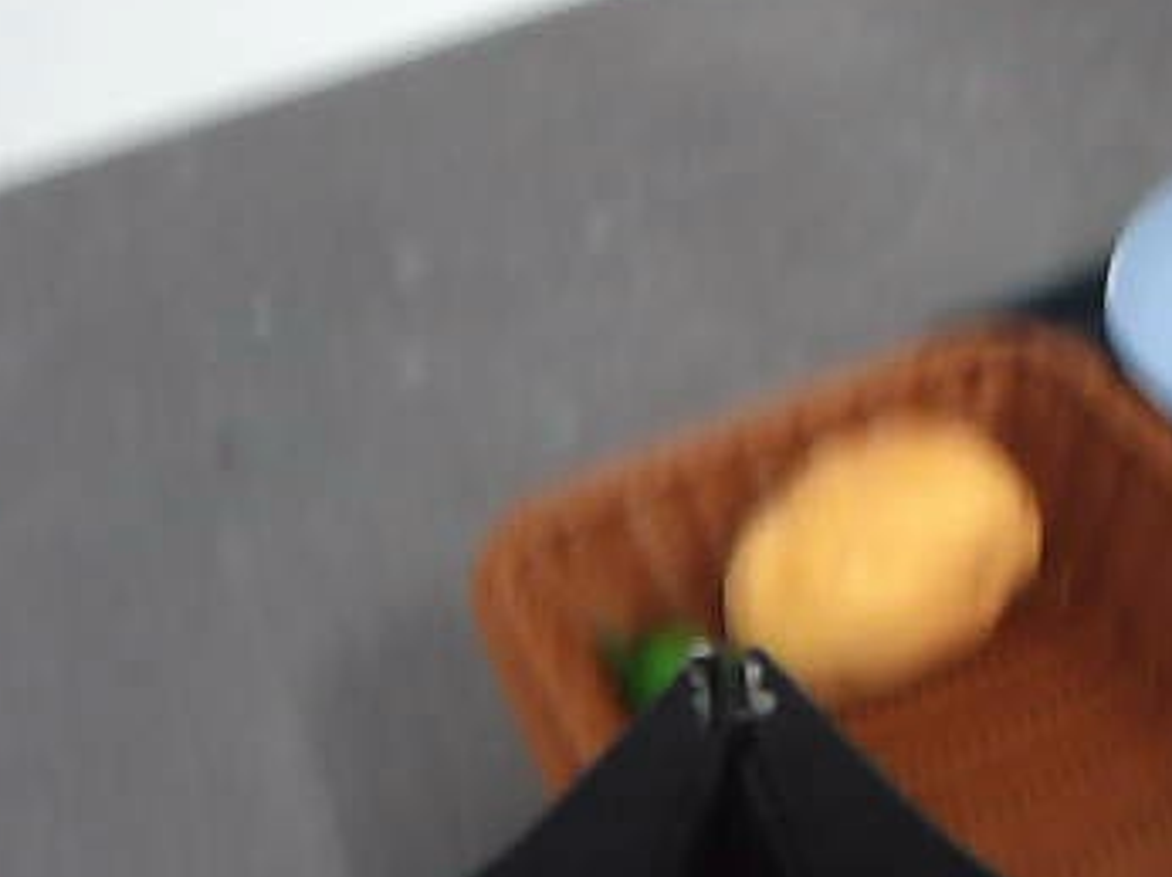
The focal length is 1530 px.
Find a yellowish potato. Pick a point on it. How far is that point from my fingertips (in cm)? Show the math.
Where the fingertips would meet: pixel (729, 701), depth ≈ 13.3 cm
Yellowish potato: pixel (882, 567), depth ≈ 39.6 cm
Forward = object depth - fingertip depth = 39.6 - 13.3 = 26.3 cm
Right of the fingertips ≈ 3.9 cm
Down from the fingertips ≈ 1.9 cm
Straight-line distance = √(forward² + right² + down²) = √(26.3² + 3.9² + 1.9²) = 26.7 cm
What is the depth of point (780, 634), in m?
0.40
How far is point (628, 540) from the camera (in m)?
0.45
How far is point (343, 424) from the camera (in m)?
0.58
